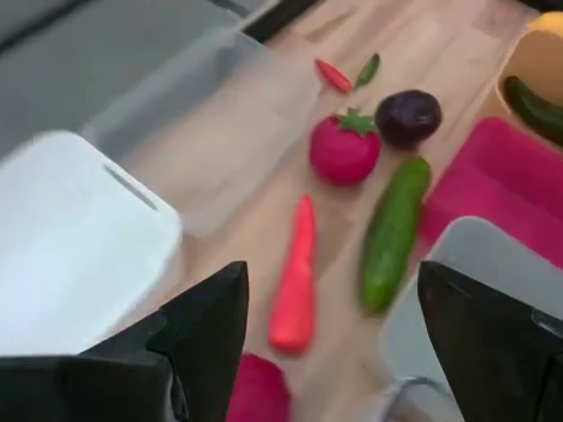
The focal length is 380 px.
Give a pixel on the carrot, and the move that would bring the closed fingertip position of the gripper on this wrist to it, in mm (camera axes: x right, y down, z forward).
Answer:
(296, 278), offset (-3, 34, 199)

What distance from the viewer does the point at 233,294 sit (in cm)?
8.9

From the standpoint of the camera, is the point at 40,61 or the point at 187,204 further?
the point at 40,61

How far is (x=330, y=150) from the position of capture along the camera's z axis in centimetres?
33.9

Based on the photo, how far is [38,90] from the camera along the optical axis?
142.8 centimetres

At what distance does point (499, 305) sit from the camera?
74 mm

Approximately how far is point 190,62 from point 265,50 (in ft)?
0.245

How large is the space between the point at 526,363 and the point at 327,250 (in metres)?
0.291

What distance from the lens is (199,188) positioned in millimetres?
373

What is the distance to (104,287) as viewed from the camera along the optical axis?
1.042ft

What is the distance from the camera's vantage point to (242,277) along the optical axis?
0.096 m

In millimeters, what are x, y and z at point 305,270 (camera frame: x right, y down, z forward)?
(20, 49, 313)

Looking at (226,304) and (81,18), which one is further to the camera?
(81,18)

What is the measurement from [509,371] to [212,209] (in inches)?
12.43

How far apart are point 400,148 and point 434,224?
4.42 inches

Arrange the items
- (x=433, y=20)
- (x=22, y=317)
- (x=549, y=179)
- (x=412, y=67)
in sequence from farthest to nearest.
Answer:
(x=433, y=20), (x=412, y=67), (x=549, y=179), (x=22, y=317)

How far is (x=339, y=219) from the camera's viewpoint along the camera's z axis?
14.47 inches

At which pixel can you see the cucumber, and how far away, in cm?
(392, 232), 32.1 cm

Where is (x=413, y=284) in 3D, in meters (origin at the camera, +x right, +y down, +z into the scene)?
(0.091, 0.051, 0.257)
